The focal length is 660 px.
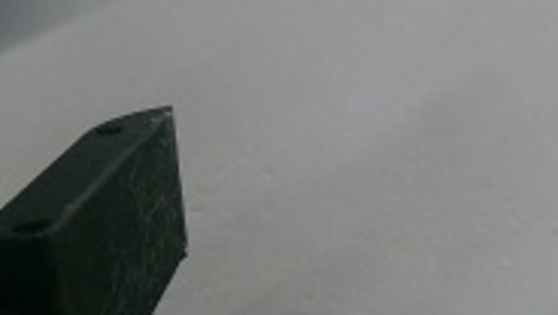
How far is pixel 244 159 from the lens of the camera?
166 millimetres

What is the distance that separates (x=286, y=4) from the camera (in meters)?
0.185

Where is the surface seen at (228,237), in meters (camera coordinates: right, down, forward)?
(-0.011, 0.019, 0.157)

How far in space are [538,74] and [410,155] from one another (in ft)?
0.153

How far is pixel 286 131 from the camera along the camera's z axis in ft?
0.555

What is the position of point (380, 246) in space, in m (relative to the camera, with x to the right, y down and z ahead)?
(0.025, 0.022, 0.157)

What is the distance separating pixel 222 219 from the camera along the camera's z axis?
0.522 feet

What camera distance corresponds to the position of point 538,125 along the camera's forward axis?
171 mm

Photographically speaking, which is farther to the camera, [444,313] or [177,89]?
[177,89]

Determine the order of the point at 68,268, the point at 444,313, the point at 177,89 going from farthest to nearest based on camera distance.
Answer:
the point at 177,89 → the point at 444,313 → the point at 68,268

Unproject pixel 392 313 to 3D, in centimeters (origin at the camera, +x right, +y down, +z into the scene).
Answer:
(2.7, 3.6, 15.0)

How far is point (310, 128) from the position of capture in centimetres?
16.9

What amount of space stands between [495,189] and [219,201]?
0.069m

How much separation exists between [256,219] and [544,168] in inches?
2.99

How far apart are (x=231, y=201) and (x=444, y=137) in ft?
0.187

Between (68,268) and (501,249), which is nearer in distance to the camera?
(68,268)

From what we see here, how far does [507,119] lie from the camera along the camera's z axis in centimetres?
17.1

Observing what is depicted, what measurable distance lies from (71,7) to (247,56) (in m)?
0.048

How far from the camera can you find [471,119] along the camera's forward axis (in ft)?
0.562

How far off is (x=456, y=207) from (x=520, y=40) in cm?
5.6

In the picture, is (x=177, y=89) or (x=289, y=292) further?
(x=177, y=89)

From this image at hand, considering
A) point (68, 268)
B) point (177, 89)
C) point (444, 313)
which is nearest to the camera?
point (68, 268)

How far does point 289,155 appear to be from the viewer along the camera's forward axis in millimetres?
166
